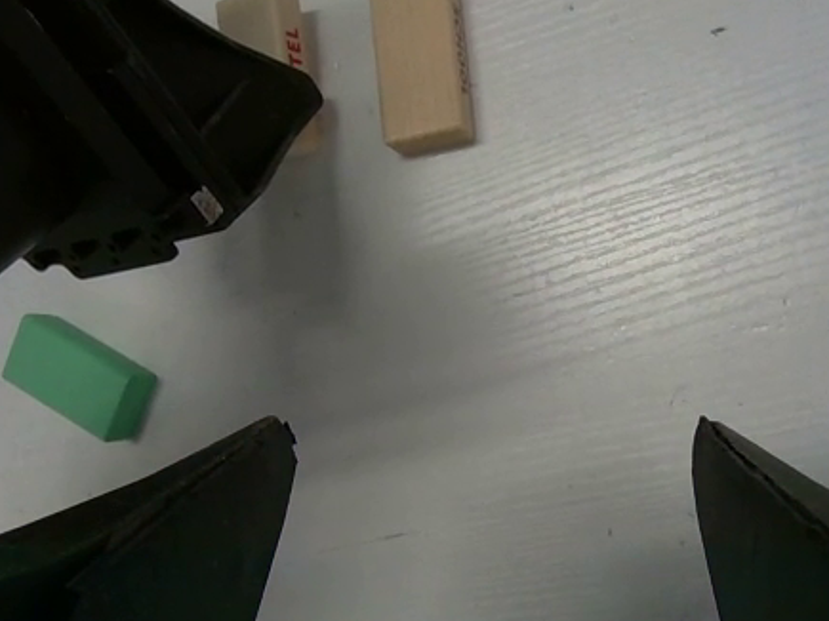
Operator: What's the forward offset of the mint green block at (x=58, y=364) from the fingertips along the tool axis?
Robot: 10.3cm
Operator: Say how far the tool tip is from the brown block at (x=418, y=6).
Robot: 17.9cm
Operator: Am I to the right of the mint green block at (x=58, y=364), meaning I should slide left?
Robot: Yes
